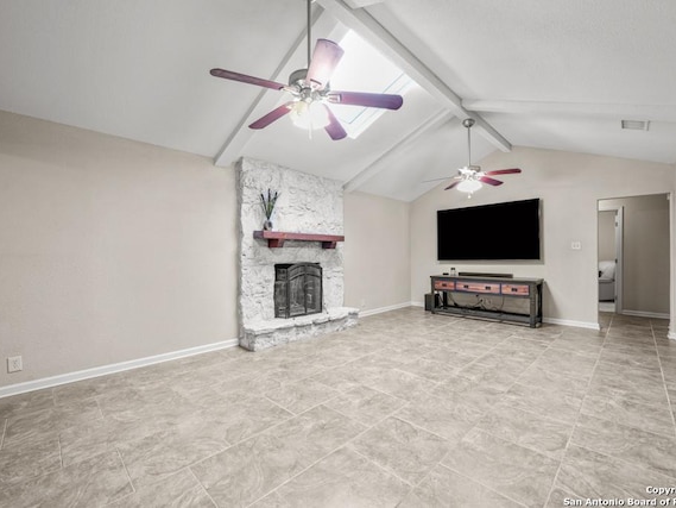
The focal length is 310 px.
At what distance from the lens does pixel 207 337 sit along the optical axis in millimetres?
4052

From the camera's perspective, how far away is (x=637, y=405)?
95.6 inches

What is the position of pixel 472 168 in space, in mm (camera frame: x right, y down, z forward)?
(1969, -1255, 4534)

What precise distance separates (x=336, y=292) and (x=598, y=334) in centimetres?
402

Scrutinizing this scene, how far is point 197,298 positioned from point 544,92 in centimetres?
452

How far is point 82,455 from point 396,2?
12.2ft

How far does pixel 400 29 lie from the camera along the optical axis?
263cm

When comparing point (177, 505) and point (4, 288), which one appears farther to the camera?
point (4, 288)

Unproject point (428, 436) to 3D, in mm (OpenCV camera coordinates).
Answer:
(602, 1213, 2068)

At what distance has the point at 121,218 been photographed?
11.2 ft

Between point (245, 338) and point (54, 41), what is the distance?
337 cm

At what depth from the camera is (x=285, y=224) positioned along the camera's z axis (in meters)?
4.80

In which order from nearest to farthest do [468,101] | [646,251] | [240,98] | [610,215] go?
[240,98]
[468,101]
[646,251]
[610,215]

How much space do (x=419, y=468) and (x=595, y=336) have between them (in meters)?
4.27

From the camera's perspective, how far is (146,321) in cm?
357

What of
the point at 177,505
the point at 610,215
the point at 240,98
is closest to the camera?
the point at 177,505

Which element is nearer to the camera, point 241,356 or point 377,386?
point 377,386

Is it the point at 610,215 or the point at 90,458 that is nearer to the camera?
the point at 90,458

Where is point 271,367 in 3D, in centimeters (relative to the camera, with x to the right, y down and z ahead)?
(-73, 123, 343)

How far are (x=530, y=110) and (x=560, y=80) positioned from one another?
697 millimetres

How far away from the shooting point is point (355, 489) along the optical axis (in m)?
1.62

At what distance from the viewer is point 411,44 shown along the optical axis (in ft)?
9.24

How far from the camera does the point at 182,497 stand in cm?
159
